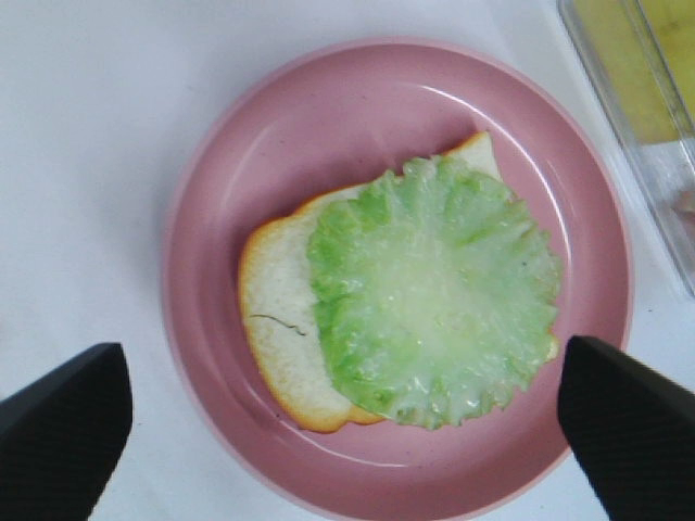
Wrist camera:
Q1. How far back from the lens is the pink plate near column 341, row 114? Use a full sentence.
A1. The distance between the lens and the pink plate is 246 millimetres.

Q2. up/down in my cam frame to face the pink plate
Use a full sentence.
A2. Aiming the end effector at the pink plate requires, in the camera image, a move up.

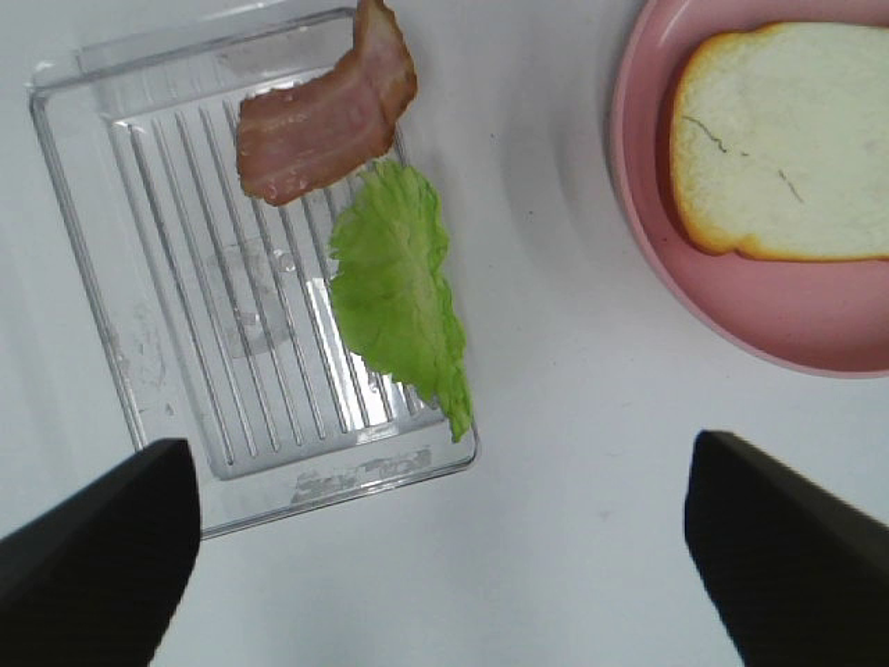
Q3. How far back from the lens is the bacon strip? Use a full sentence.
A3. The distance between the lens and the bacon strip is 305 millimetres.

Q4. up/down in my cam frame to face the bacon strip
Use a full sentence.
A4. Aiming the end effector at the bacon strip requires, in the camera image, a move up.

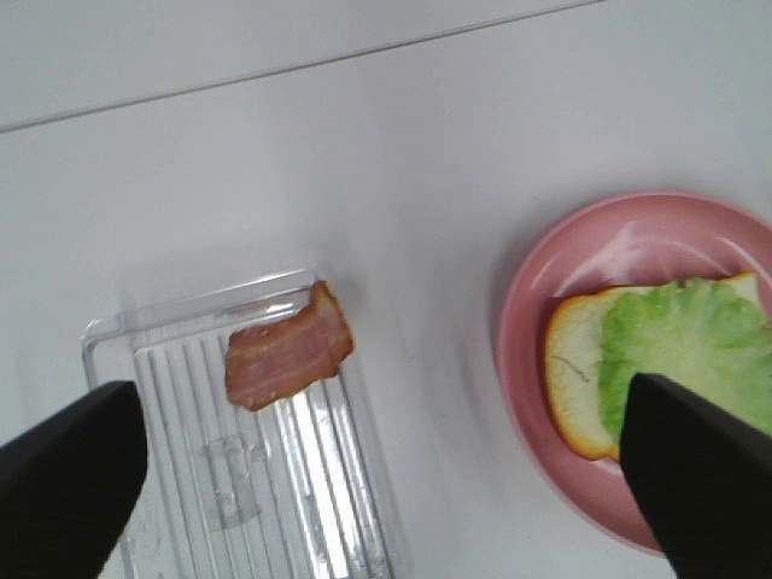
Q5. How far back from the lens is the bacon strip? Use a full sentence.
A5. The distance between the lens and the bacon strip is 363 millimetres.

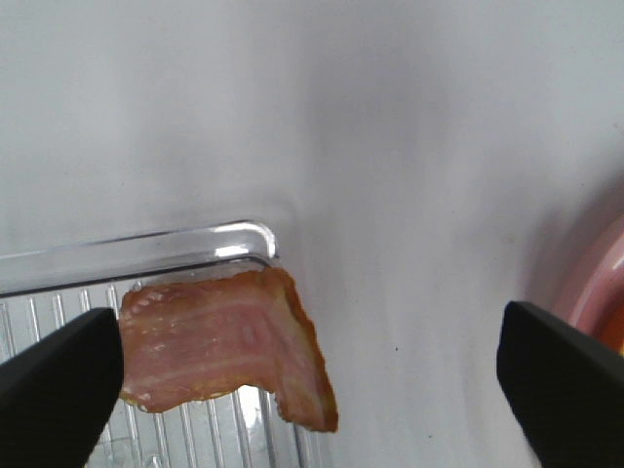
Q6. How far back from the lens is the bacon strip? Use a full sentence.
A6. The distance between the lens and the bacon strip is 192 millimetres.

